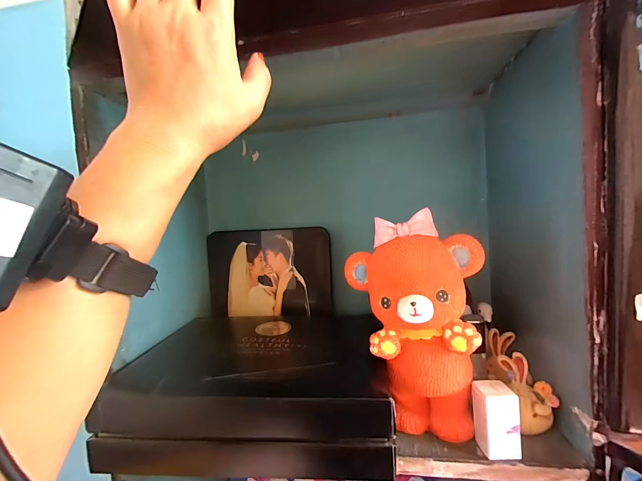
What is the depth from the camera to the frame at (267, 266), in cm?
57.4
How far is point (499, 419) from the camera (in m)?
0.308
